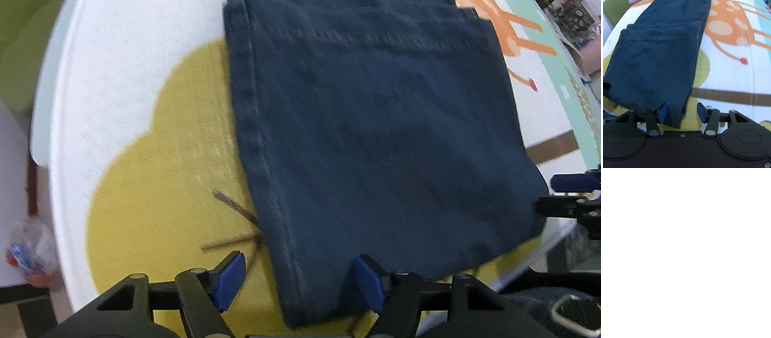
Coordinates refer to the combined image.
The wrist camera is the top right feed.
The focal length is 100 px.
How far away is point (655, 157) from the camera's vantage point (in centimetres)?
3.5

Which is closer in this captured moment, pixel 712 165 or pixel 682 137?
pixel 712 165

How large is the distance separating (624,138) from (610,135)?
0.011 metres

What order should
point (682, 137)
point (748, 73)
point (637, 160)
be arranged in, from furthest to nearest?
point (748, 73)
point (682, 137)
point (637, 160)

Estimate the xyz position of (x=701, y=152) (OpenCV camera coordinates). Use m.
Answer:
(0.007, 0.035, 0.040)

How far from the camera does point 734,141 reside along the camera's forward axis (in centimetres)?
4.5

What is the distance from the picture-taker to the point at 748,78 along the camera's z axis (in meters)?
0.172

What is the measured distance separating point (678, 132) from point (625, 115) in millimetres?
52

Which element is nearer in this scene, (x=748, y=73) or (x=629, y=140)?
(x=629, y=140)

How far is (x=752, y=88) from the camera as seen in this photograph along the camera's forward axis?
0.546 ft

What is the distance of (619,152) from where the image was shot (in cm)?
3.1

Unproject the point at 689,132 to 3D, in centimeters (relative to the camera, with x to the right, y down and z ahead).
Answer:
(0.1, 3.1, 5.7)

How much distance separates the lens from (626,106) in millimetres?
173

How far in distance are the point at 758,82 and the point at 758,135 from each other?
169mm

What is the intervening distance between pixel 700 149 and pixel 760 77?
0.676ft

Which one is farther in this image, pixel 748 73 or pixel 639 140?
pixel 748 73

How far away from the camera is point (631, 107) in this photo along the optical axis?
0.172m

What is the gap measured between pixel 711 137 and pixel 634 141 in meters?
0.045

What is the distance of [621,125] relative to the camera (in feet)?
0.179

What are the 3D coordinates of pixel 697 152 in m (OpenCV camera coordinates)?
(0.006, 0.034, 0.040)

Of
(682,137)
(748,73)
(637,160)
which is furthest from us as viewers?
(748,73)

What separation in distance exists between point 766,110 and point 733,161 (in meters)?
0.189

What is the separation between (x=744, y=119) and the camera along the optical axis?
2.68 inches
